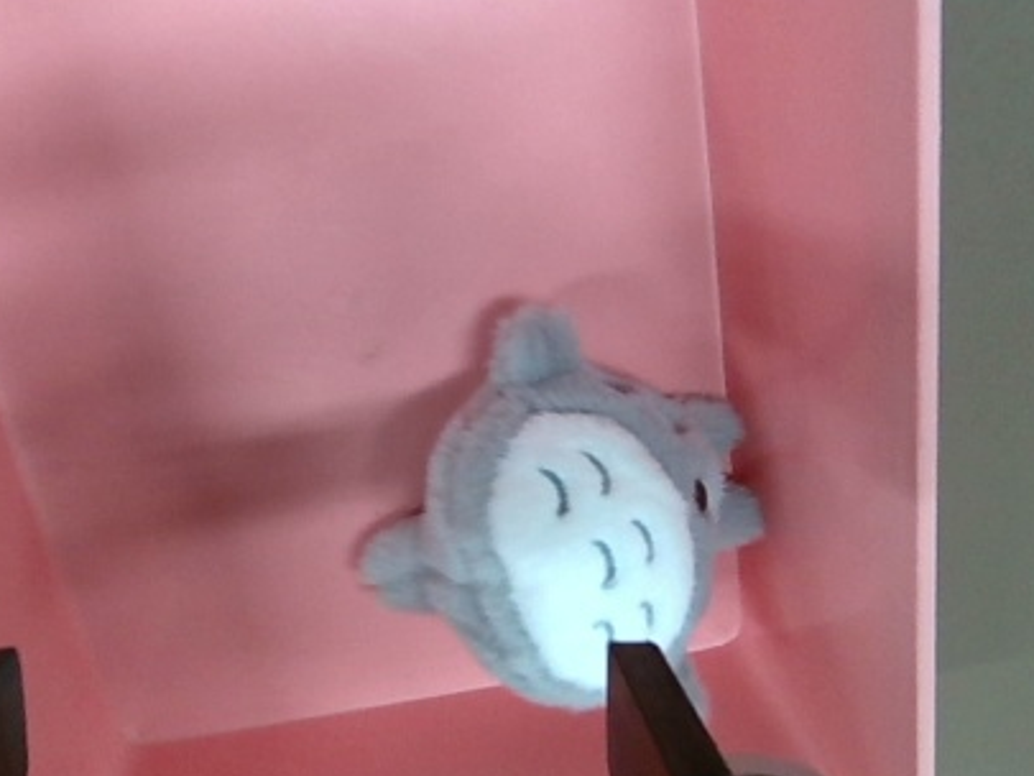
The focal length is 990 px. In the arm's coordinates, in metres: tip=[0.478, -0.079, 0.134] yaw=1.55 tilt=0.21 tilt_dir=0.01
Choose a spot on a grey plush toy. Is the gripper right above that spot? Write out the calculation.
Grey plush toy: at (570, 529)
Spot straight below the gripper: (336, 354)
Error right in the picture ≈ 0.057 m
Error up in the picture ≈ -0.018 m
Picture right, in the arm's axes = (cos(yaw), sin(yaw)) = (cos(1.55), sin(1.55)) = (0.021, 1.000)
Picture up, in the arm's axes = (-sin(yaw), cos(yaw)) = (-1.000, 0.021)
Move = error right * picture right + error up * picture up = 0.057 * (0.021, 1.000) + (-0.018) * (-1.000, 0.021) = (0.019, 0.057) m
Goal = tip + move = (0.478, -0.079) + (0.019, 0.057) = (0.497, -0.022) m
Length of the move = sqrt(0.019^2 + 0.057^2) = 0.060 m
Lined up (within 0.02 m)? 0.060 >= 0.02, so no
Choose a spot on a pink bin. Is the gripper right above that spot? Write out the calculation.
Pink bin: at (88, 88)
Spot straight below the gripper: (336, 354)
Error right in the picture ≈ -0.065 m
Error up in the picture ≈ 0.080 m
Picture right, in the arm's axes = (cos(yaw), sin(yaw)) = (cos(1.55), sin(1.55)) = (0.021, 1.000)
Picture up, in the arm's axes = (-sin(yaw), cos(yaw)) = (-1.000, 0.021)
Move = error right * picture right + error up * picture up = -0.065 * (0.021, 1.000) + 0.080 * (-1.000, 0.021) = (-0.081, -0.063) m
Goal = tip + move = (0.478, -0.079) + (-0.081, -0.063) = (0.397, -0.142) m
Length of the move = sqrt((-0.081)^2 + (-0.063)^2) = 0.103 m
Lined up (within 0.02 m)? 0.103 >= 0.02, so no
